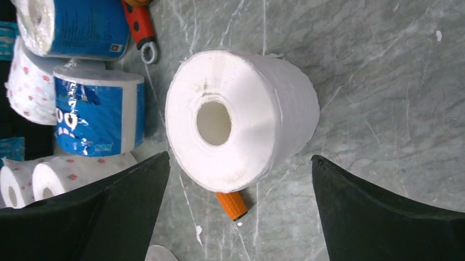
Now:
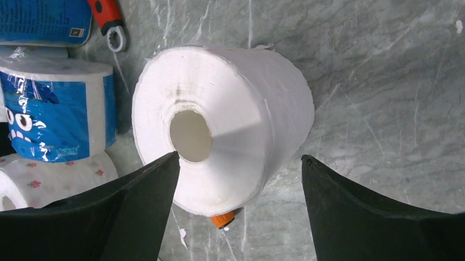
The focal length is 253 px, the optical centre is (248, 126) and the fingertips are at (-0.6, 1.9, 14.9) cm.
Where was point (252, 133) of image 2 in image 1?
[264, 119]
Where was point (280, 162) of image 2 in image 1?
[288, 148]
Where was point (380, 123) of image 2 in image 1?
[377, 120]
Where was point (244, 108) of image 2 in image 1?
[258, 97]
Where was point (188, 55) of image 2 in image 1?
[215, 57]
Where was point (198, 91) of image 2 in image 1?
[222, 85]
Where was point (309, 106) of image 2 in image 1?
[314, 104]
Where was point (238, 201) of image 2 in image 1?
[251, 177]
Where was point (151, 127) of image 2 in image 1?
[181, 117]
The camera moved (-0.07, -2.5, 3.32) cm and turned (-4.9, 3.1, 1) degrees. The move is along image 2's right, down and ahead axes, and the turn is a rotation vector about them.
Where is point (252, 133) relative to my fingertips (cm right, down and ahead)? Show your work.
Match in image 1: (264, 119)
Lens distortion: small
With the camera's turn undone = (264, 119) rotated by (4.9, -3.1, -1) degrees = (250, 97)
Parallax in y = 97 − 133 = -36 px
Pixels from centre = 97 − 126 = -29 px
Depth = (focal length × move down − pixels from centre × move ahead) / parallax = (253 × (-2.5) − (-29) × 3.32) / (-36) = (-632.5 − (-96.28)) / (-36) = -536.22 / (-36) = 14.9 cm
Right of the camera = (x − centre x) × depth / focal length = (252 − 248) × 14.9 / 253 = 0.2 cm
Down from the camera = (y − centre y) × depth / focal length = (133 − 126) × 14.9 / 253 = 0.4 cm
From the fingertips = (right, down, depth) − fingertips = (0.2, 0.4, 14.9) − (-0.6, 1.9, 14.9) = (0.8, -1.5, 0.0) cm
Between the fingers? maybe
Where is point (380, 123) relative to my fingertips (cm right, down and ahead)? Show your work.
Match in image 1: (377, 120)
Lens distortion: small
With the camera's turn undone = (377, 120) rotated by (4.9, -3.1, -1) degrees = (361, 97)
Parallax in y = 97 − 123 = -26 px
Pixels from centre = 97 − 126 = -29 px
Depth = (focal length × move down − pixels from centre × move ahead) / parallax = (253 × (-2.5) − (-29) × 3.32) / (-26) = (-632.5 − (-96.28)) / (-26) = -536.22 / (-26) = 20.6 cm
Right of the camera ≈ 10.9 cm
Down from the camera ≈ -0.2 cm
From the fingertips = (right, down, depth) − fingertips = (10.9, -0.2, 20.6) − (-0.6, 1.9, 14.9) = (11.5, -2.1, 5.7) cm
Between the fingers? no
